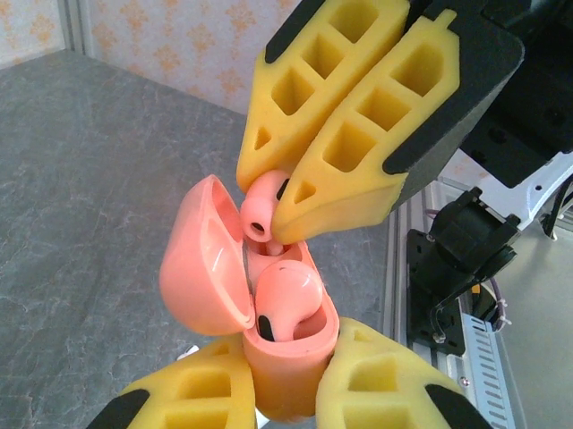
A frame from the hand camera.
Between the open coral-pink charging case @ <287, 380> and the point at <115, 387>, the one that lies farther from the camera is the point at <115, 387>.
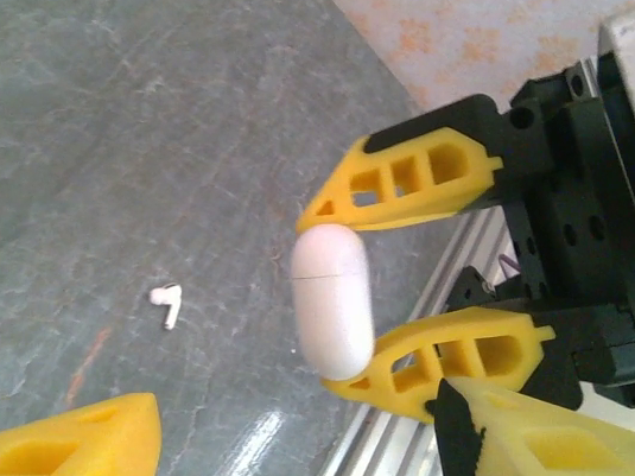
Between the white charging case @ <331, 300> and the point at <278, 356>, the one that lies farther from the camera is the point at <278, 356>.
